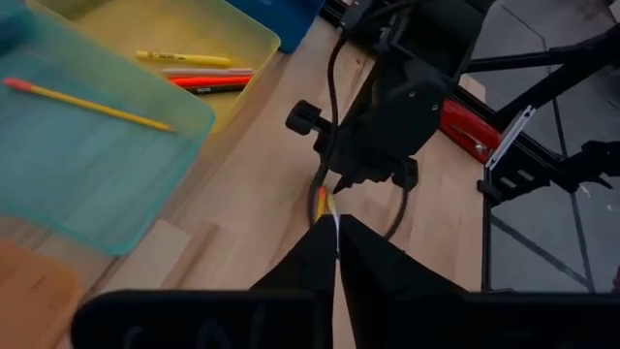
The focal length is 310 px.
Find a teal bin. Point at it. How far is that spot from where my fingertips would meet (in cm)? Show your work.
Where the fingertips would meet: at (341, 232), depth ~ 11.0 cm
Teal bin: at (93, 168), depth ~ 33.9 cm
Forward = object depth - fingertip depth = 33.9 - 11.0 = 22.9 cm
Right of the fingertips ~ -24.8 cm
Down from the fingertips ~ -2.9 cm
Straight-line distance = sqrt(forward**2 + right**2 + down**2) = sqrt(22.9**2 + (-24.8)**2 + (-2.9)**2) = 33.9 cm
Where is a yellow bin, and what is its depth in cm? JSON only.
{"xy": [192, 27], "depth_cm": 49.5}
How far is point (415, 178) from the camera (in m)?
0.383
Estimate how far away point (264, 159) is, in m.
0.441
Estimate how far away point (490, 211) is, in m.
0.612
